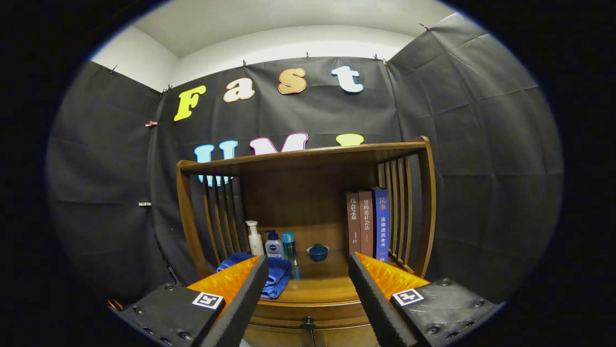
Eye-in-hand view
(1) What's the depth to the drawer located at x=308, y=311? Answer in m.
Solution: Approximately 0.27 metres.
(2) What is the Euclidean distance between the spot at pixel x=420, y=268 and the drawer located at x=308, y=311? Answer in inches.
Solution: It's about 11 inches.
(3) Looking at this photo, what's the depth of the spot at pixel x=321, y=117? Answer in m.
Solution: 1.03 metres, roughly.
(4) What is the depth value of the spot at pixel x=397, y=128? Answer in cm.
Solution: Somewhere near 102 centimetres.
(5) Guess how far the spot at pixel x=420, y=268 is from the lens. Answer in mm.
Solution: Around 285 millimetres.
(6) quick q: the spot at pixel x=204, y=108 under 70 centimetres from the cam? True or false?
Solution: false
